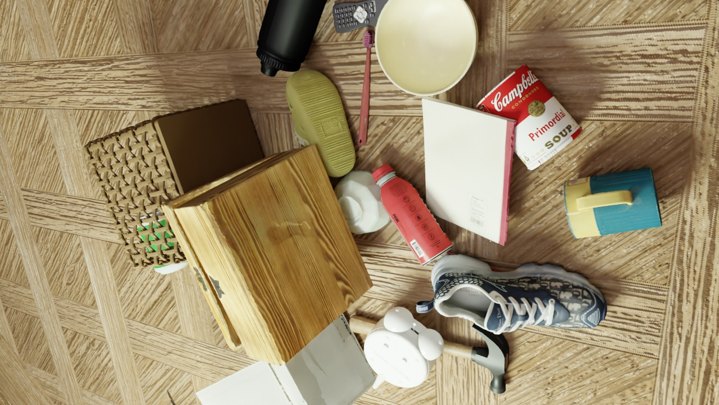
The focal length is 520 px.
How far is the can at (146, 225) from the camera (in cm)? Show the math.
Edges: (145, 216), (173, 272)
Physical span across the line of sight ≈ 14.6 cm
Span in pixels = √((173 - 145)² + (272 - 216)²) = 63 px
Depth = focal length · physical span / span in pixels = 520 · 14.6 / 63 = 120.5 cm
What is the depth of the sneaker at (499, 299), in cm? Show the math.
Edges: (418, 302), (600, 322)
Physical span across the line of sight ≈ 27.7 cm
Span in pixels = √((600 - 418)² + (322 - 302)²) = 183 px
Depth = focal length · physical span / span in pixels = 520 · 27.7 / 183 = 78.7 cm
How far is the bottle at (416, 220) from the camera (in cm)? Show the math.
Edges: (379, 166), (438, 256)
Physical span across the line of sight ≈ 17.8 cm
Span in pixels = √((438 - 379)² + (256 - 166)²) = 108 px
Depth = focal length · physical span / span in pixels = 520 · 17.8 / 108 = 85.7 cm
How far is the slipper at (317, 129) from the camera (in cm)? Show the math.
Edges: (305, 69), (334, 177)
Physical span across the line of sight ≈ 19.3 cm
Span in pixels = √((334 - 305)² + (177 - 69)²) = 112 px
Depth = focal length · physical span / span in pixels = 520 · 19.3 / 112 = 89.6 cm
